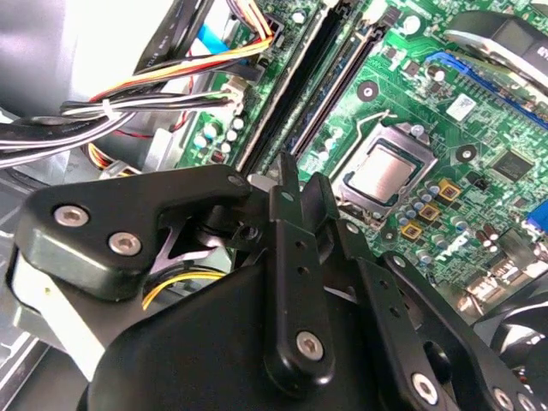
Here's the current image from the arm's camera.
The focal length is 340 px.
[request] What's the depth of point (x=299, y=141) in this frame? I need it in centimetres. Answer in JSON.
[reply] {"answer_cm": 20.7}
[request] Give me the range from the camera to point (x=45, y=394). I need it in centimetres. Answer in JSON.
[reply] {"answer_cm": 20.2}
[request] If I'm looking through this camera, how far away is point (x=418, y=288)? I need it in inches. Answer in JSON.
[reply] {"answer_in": 4.3}
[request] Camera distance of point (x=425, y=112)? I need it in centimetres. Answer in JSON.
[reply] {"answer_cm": 19.8}
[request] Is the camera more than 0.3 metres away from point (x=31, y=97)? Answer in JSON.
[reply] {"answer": false}
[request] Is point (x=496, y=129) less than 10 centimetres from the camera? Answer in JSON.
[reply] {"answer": false}
